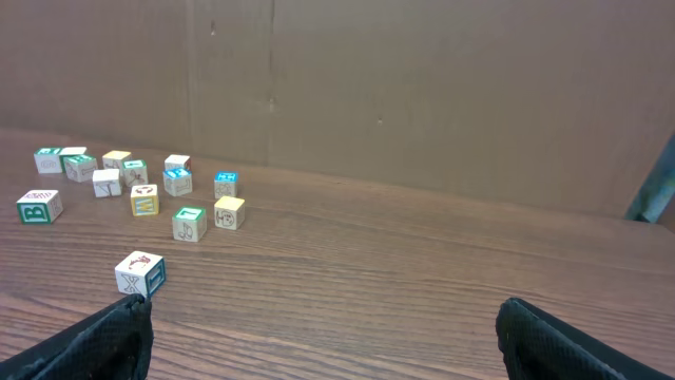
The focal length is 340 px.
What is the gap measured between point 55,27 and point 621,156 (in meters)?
1.012

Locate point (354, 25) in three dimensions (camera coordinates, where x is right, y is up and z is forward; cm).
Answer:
(3.2, 25.6, 53.7)

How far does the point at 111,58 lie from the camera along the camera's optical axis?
1.981 ft

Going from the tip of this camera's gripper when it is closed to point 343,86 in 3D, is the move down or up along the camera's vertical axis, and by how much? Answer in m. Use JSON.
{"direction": "up", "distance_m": 0.208}

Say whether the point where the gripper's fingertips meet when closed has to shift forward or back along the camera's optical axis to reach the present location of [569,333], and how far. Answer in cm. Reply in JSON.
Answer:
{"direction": "back", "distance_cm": 2.3}

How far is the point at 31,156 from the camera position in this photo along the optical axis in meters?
0.564

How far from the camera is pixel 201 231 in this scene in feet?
1.376

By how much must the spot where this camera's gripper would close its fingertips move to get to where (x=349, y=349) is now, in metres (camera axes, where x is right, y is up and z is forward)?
(0.014, -0.108, 0.207)

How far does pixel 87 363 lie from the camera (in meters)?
0.070

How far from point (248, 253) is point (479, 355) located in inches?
10.41

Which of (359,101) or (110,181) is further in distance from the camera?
(359,101)

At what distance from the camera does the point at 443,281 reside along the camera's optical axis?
0.404 metres

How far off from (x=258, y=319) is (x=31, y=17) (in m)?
0.685

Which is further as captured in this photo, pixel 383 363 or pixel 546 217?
pixel 546 217

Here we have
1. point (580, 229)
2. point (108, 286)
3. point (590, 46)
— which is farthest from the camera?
point (580, 229)

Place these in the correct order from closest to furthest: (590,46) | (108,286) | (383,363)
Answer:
(383,363) < (108,286) < (590,46)

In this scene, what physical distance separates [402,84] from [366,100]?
64 millimetres

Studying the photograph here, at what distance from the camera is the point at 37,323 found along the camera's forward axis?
0.945ft

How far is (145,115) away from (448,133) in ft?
1.830

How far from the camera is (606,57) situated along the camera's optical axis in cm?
52.2

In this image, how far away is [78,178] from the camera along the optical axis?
50.7cm

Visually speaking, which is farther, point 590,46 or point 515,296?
point 590,46

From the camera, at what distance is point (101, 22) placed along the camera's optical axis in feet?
1.905

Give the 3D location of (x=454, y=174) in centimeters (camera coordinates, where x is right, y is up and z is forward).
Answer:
(21.8, 2.6, 62.4)

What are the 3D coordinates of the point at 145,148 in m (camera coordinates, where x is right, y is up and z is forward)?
(-0.370, 0.079, 0.665)

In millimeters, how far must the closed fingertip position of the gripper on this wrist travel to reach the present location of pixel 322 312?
258

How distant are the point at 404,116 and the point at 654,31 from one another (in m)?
0.379
